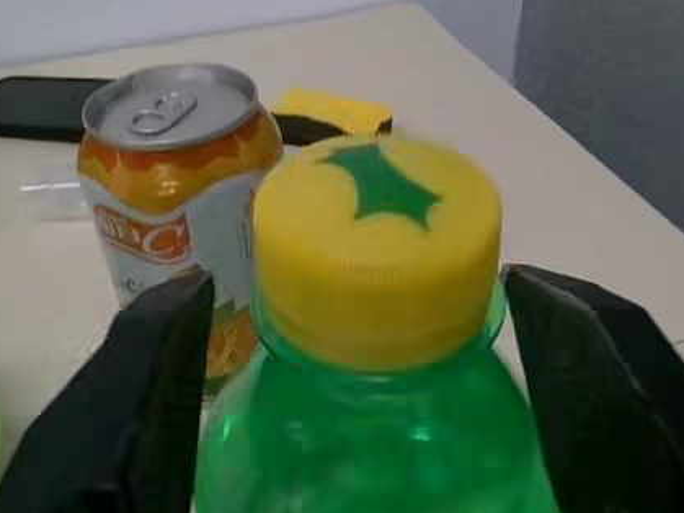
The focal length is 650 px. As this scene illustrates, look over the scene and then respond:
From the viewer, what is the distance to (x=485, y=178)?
0.09m

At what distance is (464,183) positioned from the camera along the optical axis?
0.08 m

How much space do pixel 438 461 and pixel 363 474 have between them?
0.40 inches

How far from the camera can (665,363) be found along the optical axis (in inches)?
2.82

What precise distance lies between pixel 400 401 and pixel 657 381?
0.097 ft

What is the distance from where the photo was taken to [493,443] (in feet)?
0.30

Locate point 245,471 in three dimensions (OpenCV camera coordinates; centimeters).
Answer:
(-1.4, 3.2, 9.6)

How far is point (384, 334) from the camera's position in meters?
0.08

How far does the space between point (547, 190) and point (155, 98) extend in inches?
9.18

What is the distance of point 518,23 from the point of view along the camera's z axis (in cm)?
66.7

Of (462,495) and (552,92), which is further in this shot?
(552,92)

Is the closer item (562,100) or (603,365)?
(603,365)

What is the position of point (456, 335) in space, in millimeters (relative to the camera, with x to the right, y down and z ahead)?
(14, 10, 81)

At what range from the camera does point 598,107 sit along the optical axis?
0.61 metres

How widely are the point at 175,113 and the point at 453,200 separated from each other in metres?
0.15

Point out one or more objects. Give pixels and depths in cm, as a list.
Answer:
- green soda bottle (382, 479): 8.7 cm

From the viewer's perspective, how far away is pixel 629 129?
57.9cm

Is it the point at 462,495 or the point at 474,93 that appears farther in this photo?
the point at 474,93
